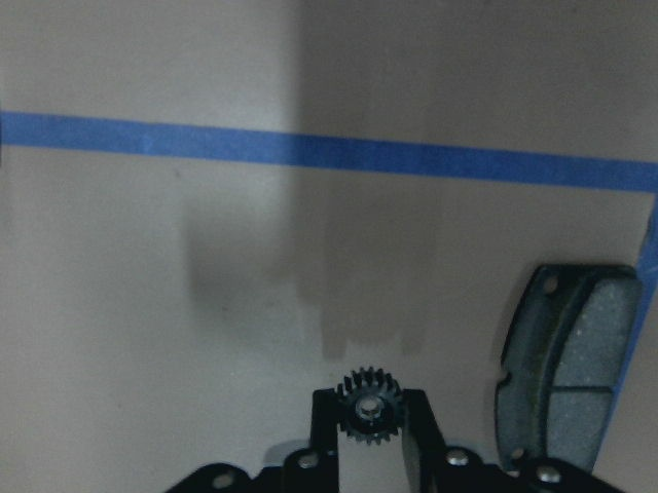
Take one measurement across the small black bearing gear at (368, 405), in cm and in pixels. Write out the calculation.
True size ≈ 1.9 cm
Edge pixels: (341, 408), (402, 403)
Size in pixels = √((402 - 341)² + (408 - 403)²) = 61 px
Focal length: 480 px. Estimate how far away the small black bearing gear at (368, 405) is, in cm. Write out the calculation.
Depth = focal length · true size / size in pixels = 480 · 1.9 / 61 = 15.0 cm
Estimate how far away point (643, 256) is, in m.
0.168
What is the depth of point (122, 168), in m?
0.149
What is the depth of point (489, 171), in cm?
15.5
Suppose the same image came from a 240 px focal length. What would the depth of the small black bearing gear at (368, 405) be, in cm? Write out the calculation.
Depth = focal length · true size / size in pixels = 240 · 1.9 / 61 = 7.5 cm
